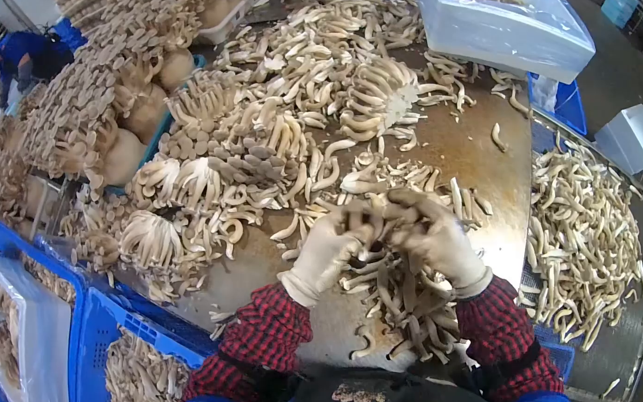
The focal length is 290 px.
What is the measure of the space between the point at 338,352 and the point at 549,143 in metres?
0.873

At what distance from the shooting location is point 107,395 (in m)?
0.462

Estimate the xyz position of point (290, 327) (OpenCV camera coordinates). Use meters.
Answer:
(-0.038, 0.149, 0.316)

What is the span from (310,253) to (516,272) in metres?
0.421

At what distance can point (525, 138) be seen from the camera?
22.35 inches

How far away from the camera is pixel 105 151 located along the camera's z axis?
0.483 m

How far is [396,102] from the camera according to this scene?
0.550 metres

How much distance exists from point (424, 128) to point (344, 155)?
194 millimetres

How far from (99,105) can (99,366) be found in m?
0.610

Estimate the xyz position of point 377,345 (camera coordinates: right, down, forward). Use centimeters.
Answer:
(9.9, 25.7, 46.1)

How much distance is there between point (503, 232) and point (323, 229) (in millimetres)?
391

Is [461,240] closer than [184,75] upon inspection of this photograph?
Yes

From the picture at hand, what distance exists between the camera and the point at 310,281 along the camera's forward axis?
34.1 cm

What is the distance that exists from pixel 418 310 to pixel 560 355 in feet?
3.192

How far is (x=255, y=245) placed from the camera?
0.567 m

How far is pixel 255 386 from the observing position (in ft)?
0.960

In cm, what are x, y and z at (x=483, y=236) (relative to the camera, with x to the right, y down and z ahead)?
(31.9, 6.3, 49.7)

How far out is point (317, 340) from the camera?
49.6 centimetres

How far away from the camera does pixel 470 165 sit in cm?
56.0
